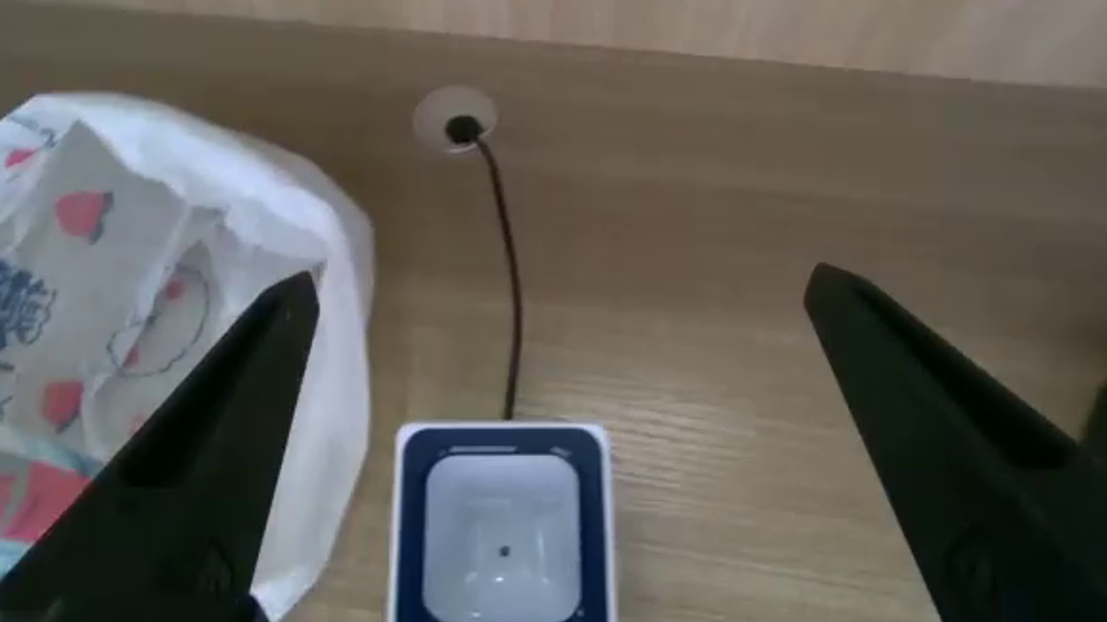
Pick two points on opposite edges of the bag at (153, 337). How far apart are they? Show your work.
Real span ~ 19.5 cm
Edges: (80, 455), (272, 148)
Span in the image = sqrt((272 - 80)**2 + (455 - 148)**2) = 362 px
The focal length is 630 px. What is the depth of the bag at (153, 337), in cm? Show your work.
Distance from the camera = focal length * real span / span in the image = 630 * 19.5 / 362 = 33.9 cm
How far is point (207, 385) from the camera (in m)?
0.087
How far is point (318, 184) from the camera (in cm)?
32.9
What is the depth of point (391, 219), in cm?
39.6
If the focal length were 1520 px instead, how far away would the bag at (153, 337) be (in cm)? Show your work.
Distance from the camera = focal length * real span / span in the image = 1520 * 19.5 / 362 = 81.9 cm
